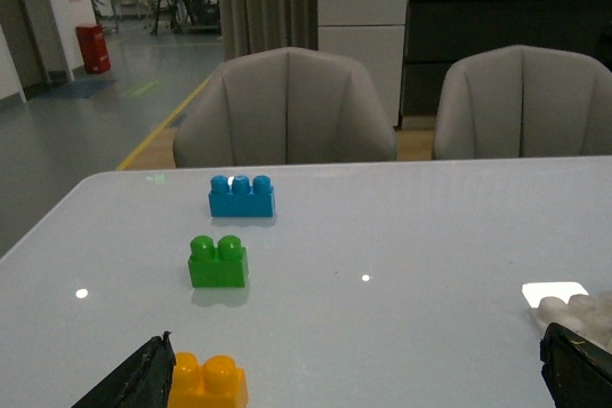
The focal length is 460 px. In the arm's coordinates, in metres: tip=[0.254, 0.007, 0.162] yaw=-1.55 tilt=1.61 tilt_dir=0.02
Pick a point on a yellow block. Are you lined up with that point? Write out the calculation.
Yellow block: at (207, 391)
Where the gripper would land if it went straight down: below the image
Offset right in the image ≈ -0.081 m
Offset up in the image ≈ 0.185 m
Image right, in the arm's axes = (cos(yaw), sin(yaw)) = (cos(-1.55), sin(-1.55)) = (0.021, -1.000)
Image up, in the arm's axes = (-sin(yaw), cos(yaw)) = (1.000, 0.021)
Move = offset right * image right + offset up * image up = -0.081 * (0.021, -1.000) + 0.185 * (1.000, 0.021) = (0.183, 0.085) m
New position = tip + move = (0.254, 0.007) + (0.183, 0.085) = (0.437, 0.092) m
Distance to move = sqrt(0.183^2 + 0.085^2) = 0.202 m
Lined up (within 0.02 m)? 0.202 >= 0.02, so no
